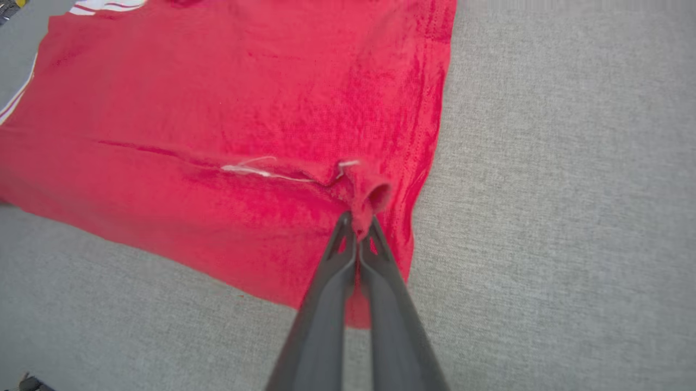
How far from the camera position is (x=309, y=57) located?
0.202 metres

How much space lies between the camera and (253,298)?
155 mm

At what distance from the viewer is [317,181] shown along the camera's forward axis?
147mm

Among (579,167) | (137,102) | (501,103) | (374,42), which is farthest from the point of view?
(137,102)

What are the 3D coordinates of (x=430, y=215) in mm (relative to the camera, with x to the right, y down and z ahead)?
(48, 13, 152)

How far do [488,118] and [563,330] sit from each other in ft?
0.401

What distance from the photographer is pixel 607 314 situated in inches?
4.86

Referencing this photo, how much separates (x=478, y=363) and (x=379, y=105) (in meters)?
0.154

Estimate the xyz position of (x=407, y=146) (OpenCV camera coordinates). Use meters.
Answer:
(0.037, -0.028, 0.160)

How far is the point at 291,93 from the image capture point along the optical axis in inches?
7.54

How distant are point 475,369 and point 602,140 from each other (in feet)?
0.485

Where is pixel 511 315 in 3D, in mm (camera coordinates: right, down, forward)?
(82, 61, 131)

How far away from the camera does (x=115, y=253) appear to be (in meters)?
0.183

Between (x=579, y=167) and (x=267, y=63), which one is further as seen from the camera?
(x=267, y=63)

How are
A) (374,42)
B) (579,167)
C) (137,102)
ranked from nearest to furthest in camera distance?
(579,167), (374,42), (137,102)

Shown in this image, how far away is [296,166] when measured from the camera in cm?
15.9

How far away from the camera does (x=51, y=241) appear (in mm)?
198

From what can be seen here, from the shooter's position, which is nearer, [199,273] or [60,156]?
[199,273]

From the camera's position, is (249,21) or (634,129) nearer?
(634,129)

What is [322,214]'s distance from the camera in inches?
5.76

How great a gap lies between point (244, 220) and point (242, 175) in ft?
0.097

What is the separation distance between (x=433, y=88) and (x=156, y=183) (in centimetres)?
19.4

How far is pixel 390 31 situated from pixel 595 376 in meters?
0.234
